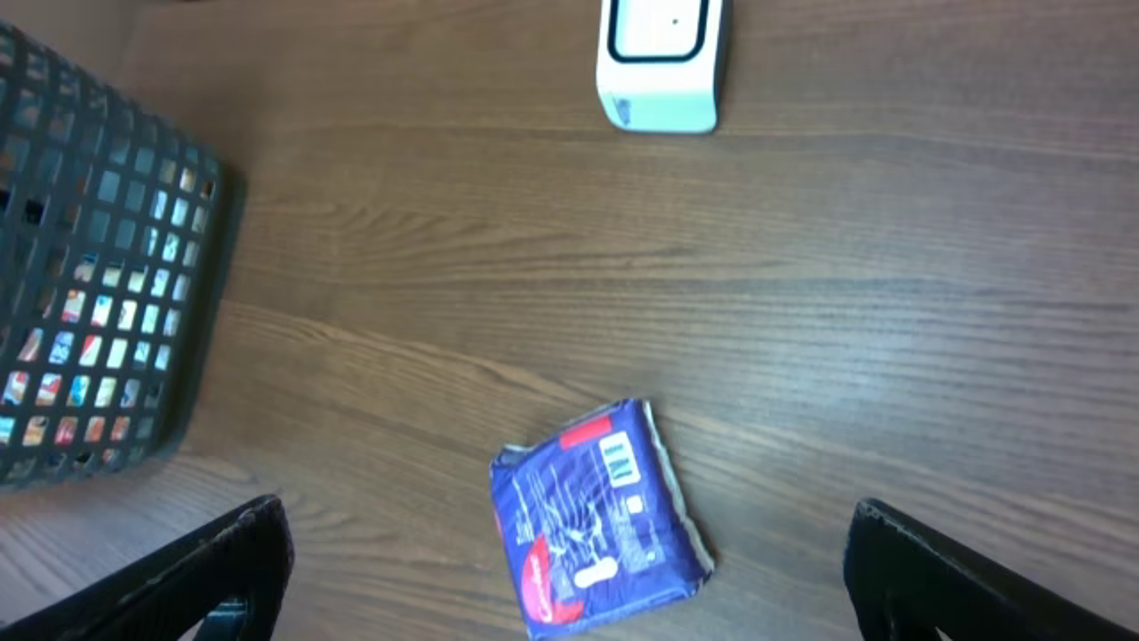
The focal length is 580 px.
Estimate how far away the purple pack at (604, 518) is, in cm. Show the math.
Physical size ~ 12.5 cm
Endpoints: (508, 557), (678, 489)
Apparent size = sqrt((678 - 508)**2 + (557 - 489)**2) = 183 px
Depth = focal length * physical size / apparent size = 580 * 12.5 / 183 = 39.6 cm
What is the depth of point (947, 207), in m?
0.383
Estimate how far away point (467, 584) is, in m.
0.464
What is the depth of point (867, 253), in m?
0.397
